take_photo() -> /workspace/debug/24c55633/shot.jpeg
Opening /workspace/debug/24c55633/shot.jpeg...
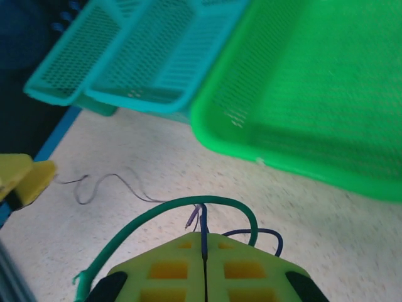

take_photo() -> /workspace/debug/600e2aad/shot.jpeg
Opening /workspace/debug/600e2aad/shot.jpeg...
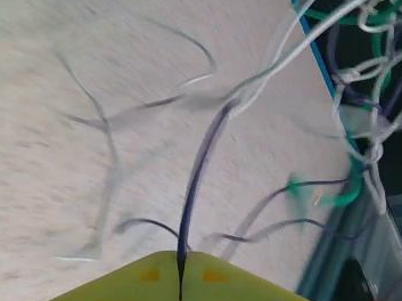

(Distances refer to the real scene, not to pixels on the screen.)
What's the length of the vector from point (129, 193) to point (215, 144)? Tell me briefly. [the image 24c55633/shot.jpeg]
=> Best guess: 8.9 inches.
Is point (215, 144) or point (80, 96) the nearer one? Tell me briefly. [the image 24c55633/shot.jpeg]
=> Point (215, 144) is closer.
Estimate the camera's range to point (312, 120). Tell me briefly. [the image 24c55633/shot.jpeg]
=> About 12.6 inches from the camera.
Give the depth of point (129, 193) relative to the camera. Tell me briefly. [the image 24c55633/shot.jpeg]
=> I'd estimate 16.5 inches.
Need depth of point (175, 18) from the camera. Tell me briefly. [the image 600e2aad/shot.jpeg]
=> Looks like 14.4 inches.
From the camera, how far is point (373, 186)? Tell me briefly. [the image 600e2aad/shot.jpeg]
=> Maybe 26.9 inches.
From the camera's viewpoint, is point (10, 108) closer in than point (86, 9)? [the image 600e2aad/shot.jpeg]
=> Yes
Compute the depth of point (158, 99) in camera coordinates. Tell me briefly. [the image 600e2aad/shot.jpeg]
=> Depth: 12.8 inches.
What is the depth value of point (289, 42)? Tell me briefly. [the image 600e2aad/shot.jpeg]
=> Around 22.1 inches.
